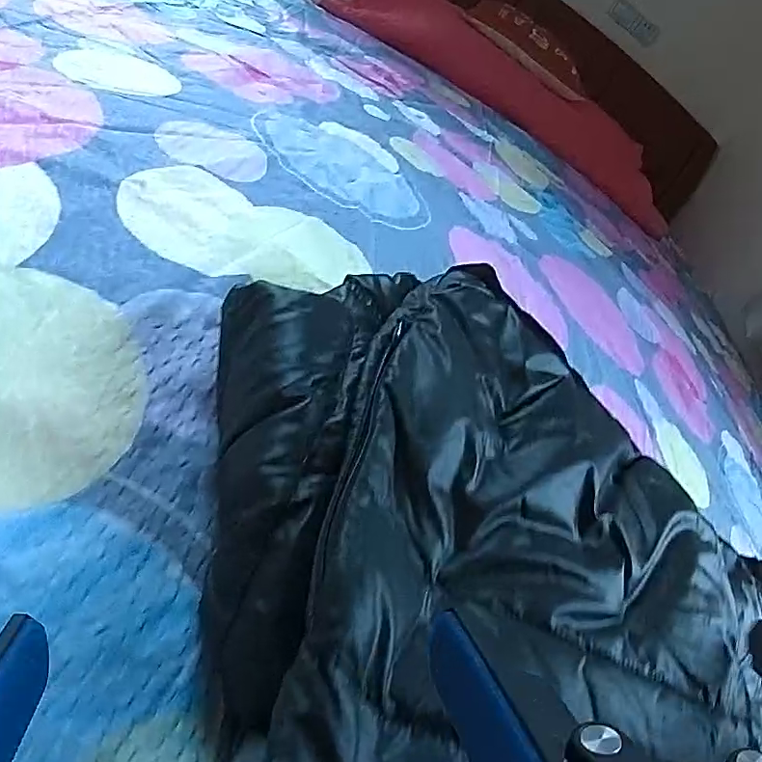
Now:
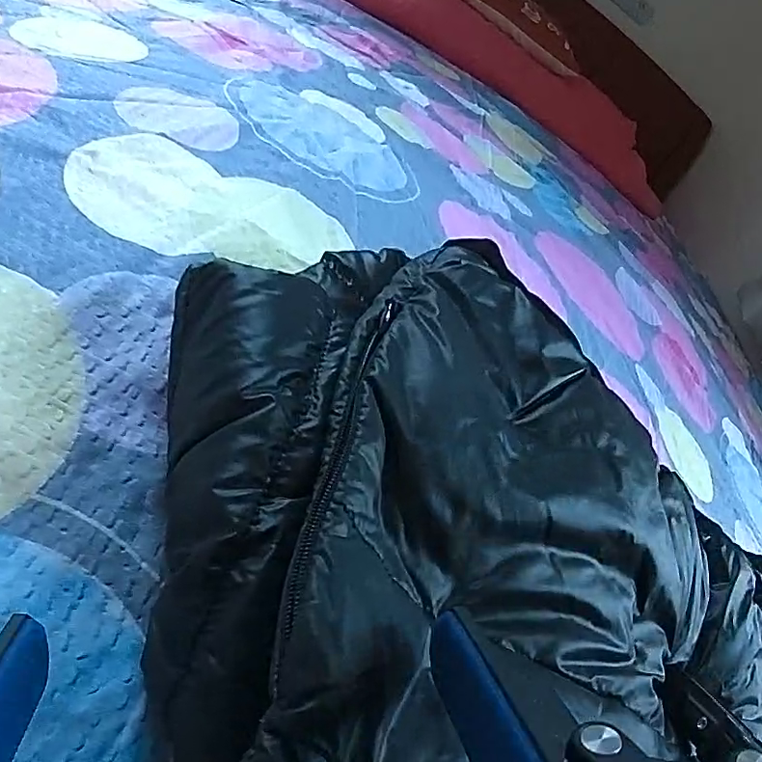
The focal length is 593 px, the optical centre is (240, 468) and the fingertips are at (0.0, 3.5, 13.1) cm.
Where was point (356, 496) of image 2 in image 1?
[375, 475]
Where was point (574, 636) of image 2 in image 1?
[560, 597]
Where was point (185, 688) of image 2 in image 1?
[236, 630]
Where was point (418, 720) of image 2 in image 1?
[417, 660]
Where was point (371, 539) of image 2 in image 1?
[386, 511]
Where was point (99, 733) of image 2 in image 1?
[162, 673]
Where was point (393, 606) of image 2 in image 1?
[401, 564]
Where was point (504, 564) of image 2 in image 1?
[491, 535]
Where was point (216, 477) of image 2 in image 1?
[262, 458]
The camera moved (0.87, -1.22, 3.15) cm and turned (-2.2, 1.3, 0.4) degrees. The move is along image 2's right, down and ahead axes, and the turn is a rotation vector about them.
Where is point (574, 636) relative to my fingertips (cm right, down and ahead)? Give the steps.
In image 1: (560, 597)
Lens distortion: too large to triangulate
Depth by eye ≈ 13.9 cm
Right of the camera ≈ 9.2 cm
Down from the camera ≈ 4.6 cm
From the fingertips = (right, down, depth) - fingertips = (9.2, 4.6, 13.9) - (0.0, 3.5, 13.1) = (9.2, 1.1, 0.8) cm
Would closing now pinch that exact spot? no
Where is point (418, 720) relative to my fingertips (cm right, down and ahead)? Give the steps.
In image 1: (417, 660)
Lens distortion: too large to triangulate
Depth by eye ≈ 11.3 cm
Right of the camera ≈ 3.8 cm
Down from the camera ≈ 5.3 cm
From the fingertips = (right, down, depth) - fingertips = (3.8, 5.3, 11.3) - (0.0, 3.5, 13.1) = (3.8, 1.8, -1.8) cm
Would closing now pinch that exact spot? maybe
